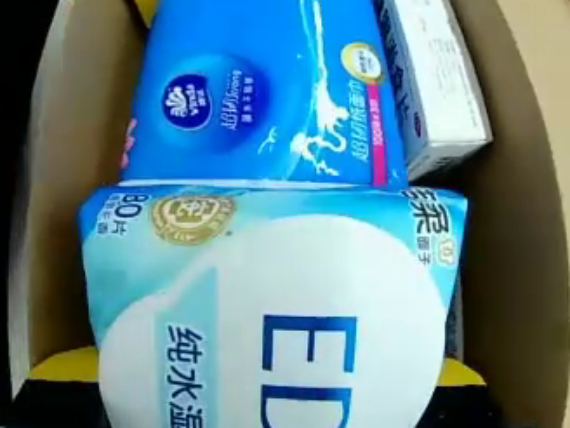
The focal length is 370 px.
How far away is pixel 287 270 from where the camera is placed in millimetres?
71

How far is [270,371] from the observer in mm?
68

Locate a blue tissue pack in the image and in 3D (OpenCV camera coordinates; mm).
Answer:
(259, 61), at (-8, -55, 125)

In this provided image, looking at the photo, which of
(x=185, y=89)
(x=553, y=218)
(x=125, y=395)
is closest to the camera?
(x=125, y=395)

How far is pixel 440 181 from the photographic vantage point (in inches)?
6.00

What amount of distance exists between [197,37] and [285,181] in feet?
0.221

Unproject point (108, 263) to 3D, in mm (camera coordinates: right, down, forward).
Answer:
(-41, 12, 79)

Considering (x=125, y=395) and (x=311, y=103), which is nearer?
(x=125, y=395)

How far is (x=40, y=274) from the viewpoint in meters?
0.083

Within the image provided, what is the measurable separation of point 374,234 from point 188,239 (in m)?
0.039

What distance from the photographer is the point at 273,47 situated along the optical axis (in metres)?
0.127

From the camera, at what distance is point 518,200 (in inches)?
4.19

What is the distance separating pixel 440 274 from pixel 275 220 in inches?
1.59

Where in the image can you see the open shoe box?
(553, 200)

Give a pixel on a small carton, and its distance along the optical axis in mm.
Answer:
[423,53], 124 mm

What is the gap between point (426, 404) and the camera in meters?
0.068

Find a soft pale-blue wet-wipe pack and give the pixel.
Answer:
(266, 374)

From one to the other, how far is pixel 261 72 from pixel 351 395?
106 millimetres

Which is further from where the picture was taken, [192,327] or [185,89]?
[185,89]

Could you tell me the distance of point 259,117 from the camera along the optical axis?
0.395 feet

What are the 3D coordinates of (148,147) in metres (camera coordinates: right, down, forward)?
(-0.046, -0.023, 0.118)
